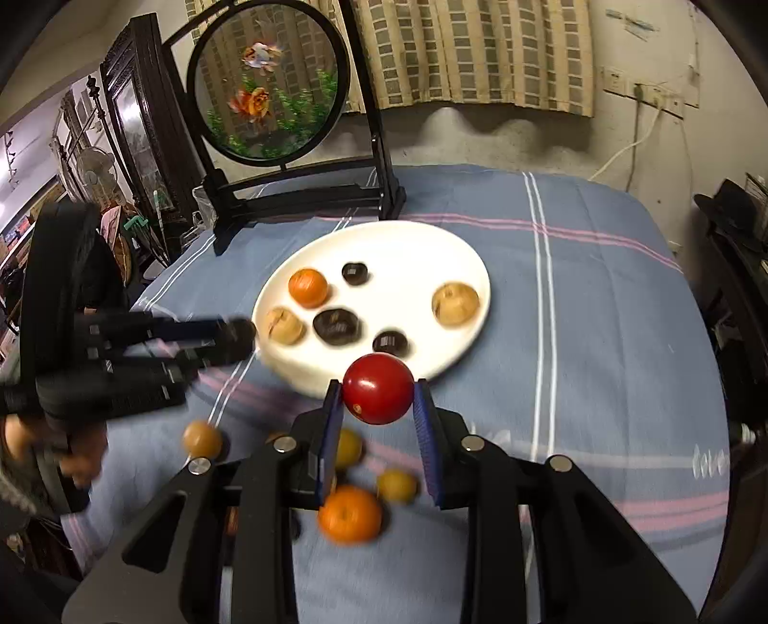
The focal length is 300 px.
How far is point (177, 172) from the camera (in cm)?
116.3
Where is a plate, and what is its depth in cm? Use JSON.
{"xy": [407, 244], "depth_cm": 36.8}
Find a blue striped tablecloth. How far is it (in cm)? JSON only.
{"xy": [599, 288], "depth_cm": 26.0}
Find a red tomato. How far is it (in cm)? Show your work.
Position in the image: (378, 387)
Edges: (342, 389), (414, 389)
Span in pixels = 414 - 342 = 72 px
True span ≈ 3.0 cm
Depth = focal length · true span / span in pixels = 300 · 3.0 / 72 = 12.5 cm
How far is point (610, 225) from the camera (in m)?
0.32
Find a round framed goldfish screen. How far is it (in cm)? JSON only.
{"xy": [264, 82], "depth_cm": 31.5}
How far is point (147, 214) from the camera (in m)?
1.38
